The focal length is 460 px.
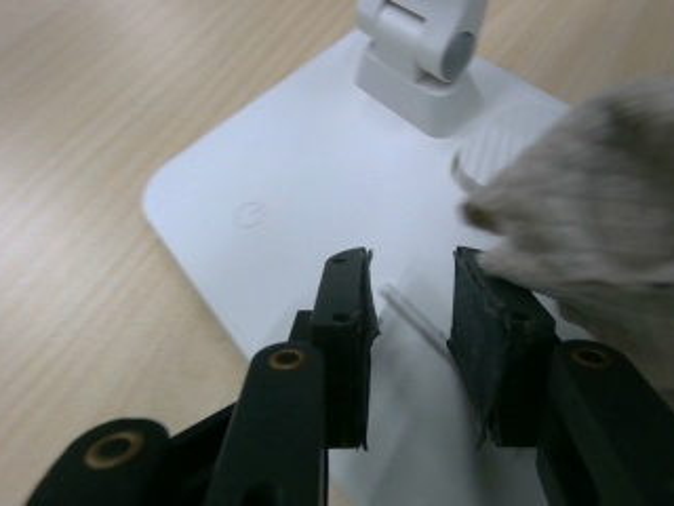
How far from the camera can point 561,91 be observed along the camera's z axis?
0.162 meters

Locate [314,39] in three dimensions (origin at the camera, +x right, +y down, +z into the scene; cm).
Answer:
(-1.0, -9.8, 21.0)

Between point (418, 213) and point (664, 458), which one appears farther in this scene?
point (418, 213)

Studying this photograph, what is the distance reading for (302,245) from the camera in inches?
5.30

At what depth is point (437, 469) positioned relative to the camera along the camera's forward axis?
0.320ft

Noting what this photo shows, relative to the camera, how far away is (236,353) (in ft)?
0.446

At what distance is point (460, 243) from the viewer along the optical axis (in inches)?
4.86

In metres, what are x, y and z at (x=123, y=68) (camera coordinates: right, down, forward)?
(-0.102, -0.089, 0.228)

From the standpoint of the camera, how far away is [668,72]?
0.156 metres

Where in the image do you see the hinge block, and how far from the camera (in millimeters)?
[424,51], 126 millimeters

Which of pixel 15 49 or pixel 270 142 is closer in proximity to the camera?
pixel 270 142

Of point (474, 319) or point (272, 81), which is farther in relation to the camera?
point (272, 81)

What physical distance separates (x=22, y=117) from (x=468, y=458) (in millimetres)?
240

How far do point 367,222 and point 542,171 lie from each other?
0.065 metres

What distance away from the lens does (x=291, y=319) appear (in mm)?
124

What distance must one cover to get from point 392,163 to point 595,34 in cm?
10.9

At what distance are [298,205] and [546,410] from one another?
95mm

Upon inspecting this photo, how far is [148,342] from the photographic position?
5.69 inches
